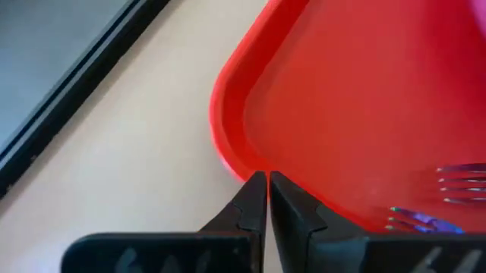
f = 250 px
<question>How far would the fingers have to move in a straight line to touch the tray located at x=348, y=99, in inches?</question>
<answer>approximately 4.7 inches</answer>
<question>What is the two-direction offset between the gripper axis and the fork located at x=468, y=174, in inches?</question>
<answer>right: 5.4 inches, down: 0.8 inches</answer>
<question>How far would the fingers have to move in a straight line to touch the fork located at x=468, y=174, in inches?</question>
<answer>approximately 5.7 inches</answer>
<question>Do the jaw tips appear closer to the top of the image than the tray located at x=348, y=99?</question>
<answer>no</answer>
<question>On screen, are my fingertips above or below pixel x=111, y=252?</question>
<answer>above</answer>
